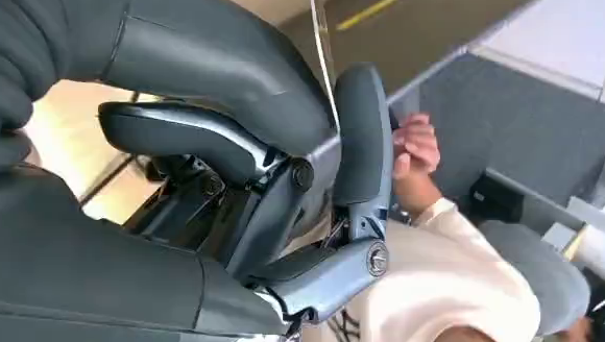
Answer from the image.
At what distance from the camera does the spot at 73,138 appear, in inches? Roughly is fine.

17

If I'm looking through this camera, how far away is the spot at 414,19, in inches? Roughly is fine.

14

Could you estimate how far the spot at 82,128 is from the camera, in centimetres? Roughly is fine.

42

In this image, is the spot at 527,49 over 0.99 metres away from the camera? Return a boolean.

false

